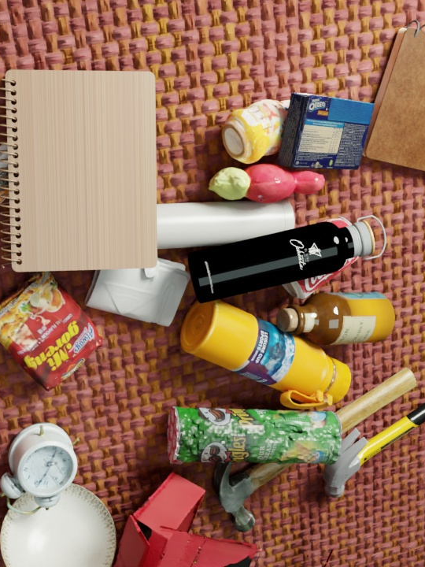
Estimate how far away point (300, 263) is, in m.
0.81
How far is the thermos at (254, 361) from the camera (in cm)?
92.9
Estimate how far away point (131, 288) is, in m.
0.86
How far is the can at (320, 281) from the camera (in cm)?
90.8
